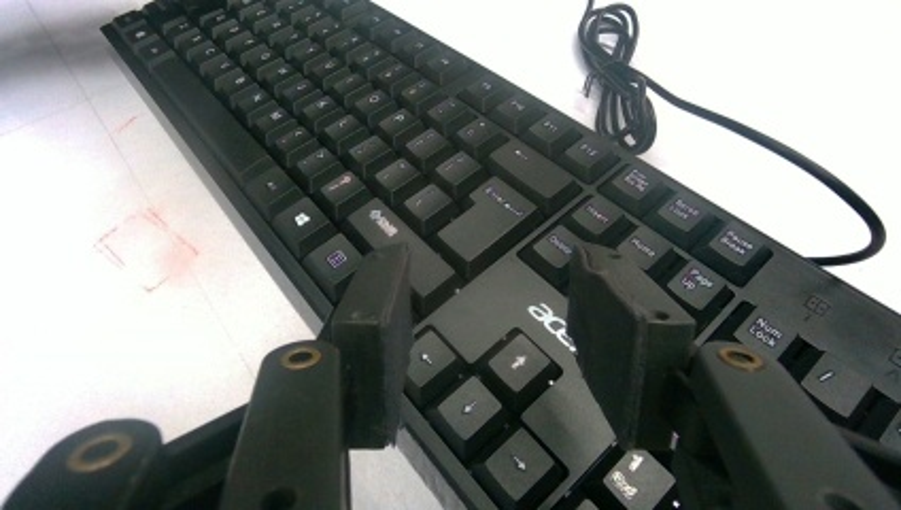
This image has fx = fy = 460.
Camera-to-arrow keys range in centimeters? Number only.

13.1

How wide is the arrow keys, for grasping purposes in centimeters? Number only.

1.7

